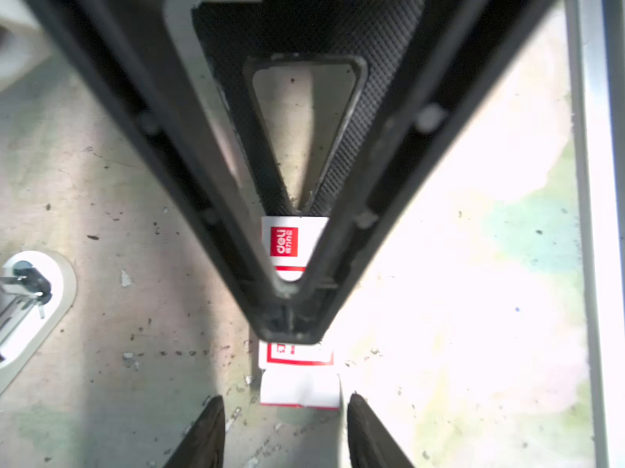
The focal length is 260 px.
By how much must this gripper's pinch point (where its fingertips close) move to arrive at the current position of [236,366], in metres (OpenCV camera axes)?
(-0.020, -0.008, 0.011)

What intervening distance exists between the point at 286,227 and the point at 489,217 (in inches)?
3.26

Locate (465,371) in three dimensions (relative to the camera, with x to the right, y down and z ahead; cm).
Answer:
(6.0, 5.1, 10.7)

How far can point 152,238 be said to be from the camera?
0.103 metres

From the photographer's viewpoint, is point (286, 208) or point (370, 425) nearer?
point (370, 425)

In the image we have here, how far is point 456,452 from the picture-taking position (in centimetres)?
10.4

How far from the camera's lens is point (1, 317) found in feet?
0.273

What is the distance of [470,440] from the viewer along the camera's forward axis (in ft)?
0.343

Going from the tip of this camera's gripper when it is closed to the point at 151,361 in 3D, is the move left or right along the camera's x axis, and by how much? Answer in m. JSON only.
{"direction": "left", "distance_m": 0.055}

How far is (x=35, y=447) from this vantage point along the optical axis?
0.297ft

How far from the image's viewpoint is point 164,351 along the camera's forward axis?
0.099m

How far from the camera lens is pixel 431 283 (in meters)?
0.109

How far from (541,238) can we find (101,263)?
17.9cm

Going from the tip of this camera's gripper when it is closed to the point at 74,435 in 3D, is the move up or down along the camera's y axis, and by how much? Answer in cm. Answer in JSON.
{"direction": "down", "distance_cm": 1.9}

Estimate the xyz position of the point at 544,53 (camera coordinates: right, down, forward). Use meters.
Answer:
(0.092, -0.067, 0.123)

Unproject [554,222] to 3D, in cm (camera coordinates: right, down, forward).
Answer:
(9.5, -0.4, 11.6)

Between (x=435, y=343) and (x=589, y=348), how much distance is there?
0.059 m

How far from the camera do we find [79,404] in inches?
3.70

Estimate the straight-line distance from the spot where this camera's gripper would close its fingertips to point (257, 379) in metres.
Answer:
0.016

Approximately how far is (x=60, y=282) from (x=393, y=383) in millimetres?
136

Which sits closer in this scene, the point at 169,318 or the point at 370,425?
the point at 370,425

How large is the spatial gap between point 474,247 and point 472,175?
2.7 centimetres

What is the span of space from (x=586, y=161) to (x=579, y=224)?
2.4 centimetres

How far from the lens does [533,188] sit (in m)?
0.117
